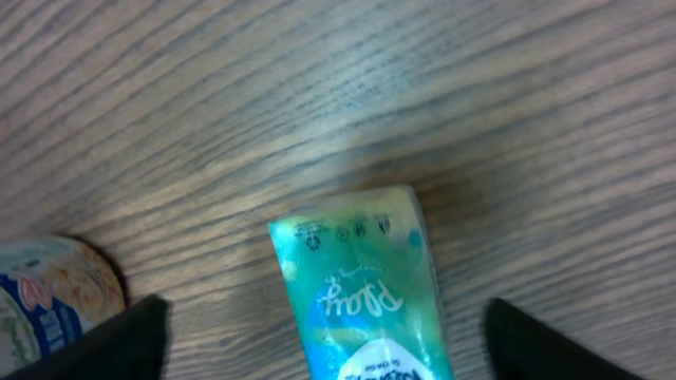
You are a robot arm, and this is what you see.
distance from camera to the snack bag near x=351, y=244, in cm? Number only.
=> 8.8
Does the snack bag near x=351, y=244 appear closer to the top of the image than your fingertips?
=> yes
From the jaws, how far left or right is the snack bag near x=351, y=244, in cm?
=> right 0.4
